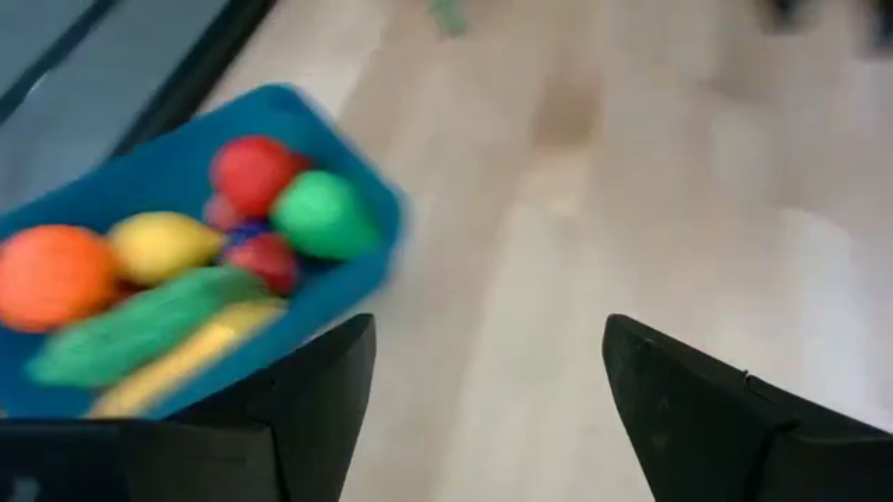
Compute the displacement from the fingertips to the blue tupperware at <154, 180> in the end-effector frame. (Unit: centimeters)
17.3 to the left / 1.0 up / 14.7 forward
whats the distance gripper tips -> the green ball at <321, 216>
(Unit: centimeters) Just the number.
16.6
